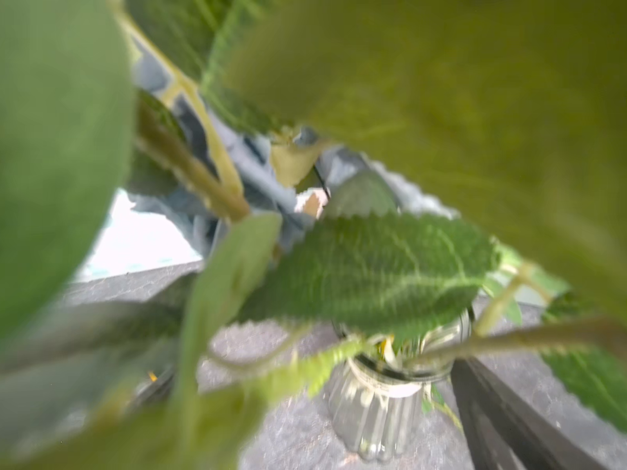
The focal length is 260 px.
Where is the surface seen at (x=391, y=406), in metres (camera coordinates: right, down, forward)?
(0.065, 0.133, 0.218)

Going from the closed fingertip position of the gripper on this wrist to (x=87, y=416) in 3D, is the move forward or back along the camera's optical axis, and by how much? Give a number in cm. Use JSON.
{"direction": "back", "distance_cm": 4.3}

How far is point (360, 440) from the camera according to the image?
0.879 feet

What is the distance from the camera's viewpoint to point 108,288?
19.01 inches

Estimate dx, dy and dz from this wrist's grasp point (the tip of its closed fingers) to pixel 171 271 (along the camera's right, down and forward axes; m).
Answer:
(-0.266, 0.015, 0.405)

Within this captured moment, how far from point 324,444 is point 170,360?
0.313 meters

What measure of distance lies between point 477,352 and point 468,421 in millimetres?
20

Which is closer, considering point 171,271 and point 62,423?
point 62,423

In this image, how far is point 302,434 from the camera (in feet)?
1.022

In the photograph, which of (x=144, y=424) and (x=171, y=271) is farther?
(x=171, y=271)

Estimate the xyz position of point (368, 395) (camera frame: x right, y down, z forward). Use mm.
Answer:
(48, 128, 226)

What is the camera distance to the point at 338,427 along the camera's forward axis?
0.966 ft

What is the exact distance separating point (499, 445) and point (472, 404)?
1.1 centimetres

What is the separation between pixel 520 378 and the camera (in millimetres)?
335

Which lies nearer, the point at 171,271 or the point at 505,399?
the point at 505,399

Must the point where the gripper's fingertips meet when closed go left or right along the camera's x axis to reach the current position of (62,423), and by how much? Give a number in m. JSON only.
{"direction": "left", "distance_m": 0.050}

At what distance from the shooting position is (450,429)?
0.304 meters

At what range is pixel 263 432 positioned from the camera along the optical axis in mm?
315

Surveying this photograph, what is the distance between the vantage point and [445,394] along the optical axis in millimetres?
329

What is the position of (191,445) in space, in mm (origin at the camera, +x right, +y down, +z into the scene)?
(-26, 43, 59)

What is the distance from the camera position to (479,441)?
0.080 metres

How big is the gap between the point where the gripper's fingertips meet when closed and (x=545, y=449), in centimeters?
6.2

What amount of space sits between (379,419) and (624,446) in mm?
295

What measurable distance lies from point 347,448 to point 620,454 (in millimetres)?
294

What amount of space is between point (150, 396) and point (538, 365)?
455 mm
